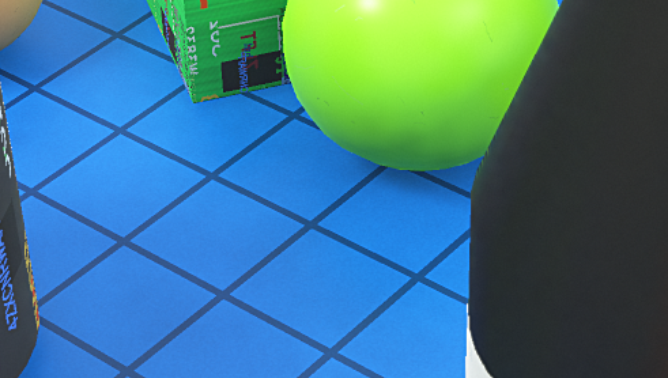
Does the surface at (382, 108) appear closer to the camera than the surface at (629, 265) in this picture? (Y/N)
N
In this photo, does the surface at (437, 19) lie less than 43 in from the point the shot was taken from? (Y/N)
Y
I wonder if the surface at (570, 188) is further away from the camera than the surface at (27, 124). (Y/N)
N
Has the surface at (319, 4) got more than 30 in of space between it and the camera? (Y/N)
N
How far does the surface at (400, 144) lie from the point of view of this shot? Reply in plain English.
The depth of the surface at (400, 144) is 18.9 in.
